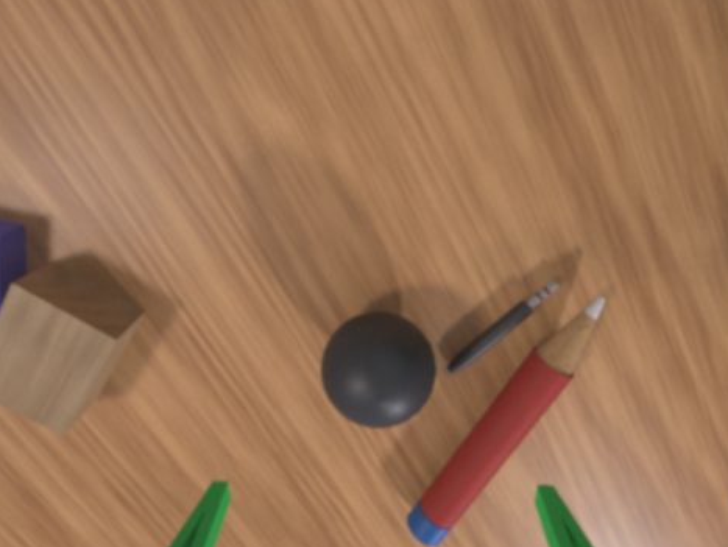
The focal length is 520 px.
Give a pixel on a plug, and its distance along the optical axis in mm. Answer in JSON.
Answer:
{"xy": [498, 329], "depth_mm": 202}

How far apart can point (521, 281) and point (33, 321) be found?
0.180m

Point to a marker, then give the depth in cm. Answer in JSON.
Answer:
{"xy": [501, 429], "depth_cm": 20.5}

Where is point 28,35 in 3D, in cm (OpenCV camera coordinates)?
(-11.2, -8.0, 17.7)

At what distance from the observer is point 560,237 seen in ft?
0.639

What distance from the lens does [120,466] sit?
23.9 cm

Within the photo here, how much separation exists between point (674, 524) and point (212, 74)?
27.9 centimetres

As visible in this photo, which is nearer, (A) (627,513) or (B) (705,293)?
(B) (705,293)

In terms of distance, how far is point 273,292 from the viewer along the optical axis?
0.206 meters

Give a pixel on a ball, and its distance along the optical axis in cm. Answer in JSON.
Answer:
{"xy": [378, 370], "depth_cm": 17.1}

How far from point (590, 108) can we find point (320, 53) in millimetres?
94

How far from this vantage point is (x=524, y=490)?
0.237 metres

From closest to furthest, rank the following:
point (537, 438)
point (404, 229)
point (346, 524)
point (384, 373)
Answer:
1. point (384, 373)
2. point (404, 229)
3. point (537, 438)
4. point (346, 524)

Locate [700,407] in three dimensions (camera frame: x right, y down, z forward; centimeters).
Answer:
(14.4, 5.7, 21.8)

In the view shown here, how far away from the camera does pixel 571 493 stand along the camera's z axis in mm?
236

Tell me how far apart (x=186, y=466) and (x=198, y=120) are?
0.154 m

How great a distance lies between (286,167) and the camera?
7.45 inches

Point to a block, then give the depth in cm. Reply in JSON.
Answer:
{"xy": [53, 346], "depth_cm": 19.0}

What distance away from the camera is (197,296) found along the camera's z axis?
8.20 inches

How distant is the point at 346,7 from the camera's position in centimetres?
17.1

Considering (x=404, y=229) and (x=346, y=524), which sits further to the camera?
(x=346, y=524)
